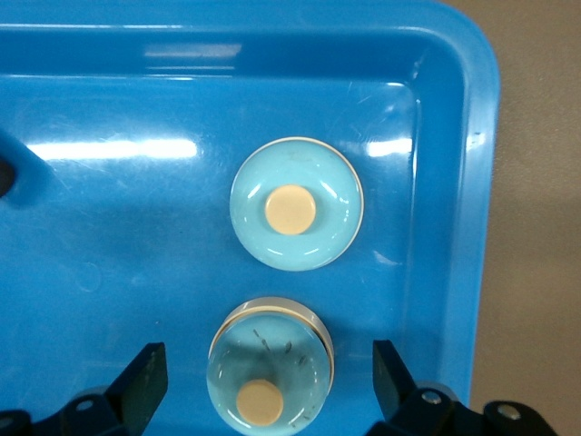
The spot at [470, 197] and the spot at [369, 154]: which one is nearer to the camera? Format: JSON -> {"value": "spot at [470, 197]"}
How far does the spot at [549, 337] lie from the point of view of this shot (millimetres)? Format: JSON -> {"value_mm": 176}
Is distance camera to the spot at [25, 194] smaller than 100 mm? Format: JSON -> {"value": false}
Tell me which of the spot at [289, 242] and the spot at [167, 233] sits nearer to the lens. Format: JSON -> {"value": "spot at [289, 242]"}
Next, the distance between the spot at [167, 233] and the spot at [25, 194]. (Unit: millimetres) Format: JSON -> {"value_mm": 83}
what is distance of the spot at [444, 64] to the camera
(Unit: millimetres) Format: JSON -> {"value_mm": 146}
